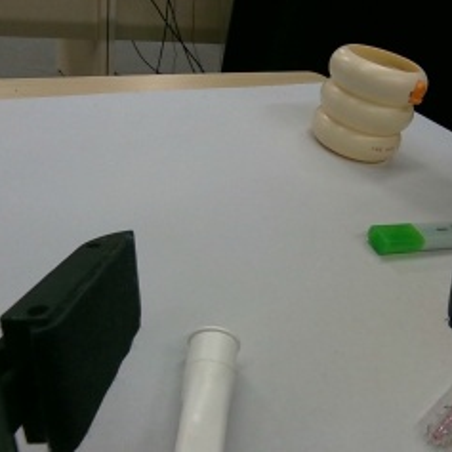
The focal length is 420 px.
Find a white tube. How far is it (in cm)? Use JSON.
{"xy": [214, 342], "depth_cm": 19.6}
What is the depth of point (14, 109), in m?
0.369
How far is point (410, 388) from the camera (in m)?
0.230
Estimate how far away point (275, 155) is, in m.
0.415
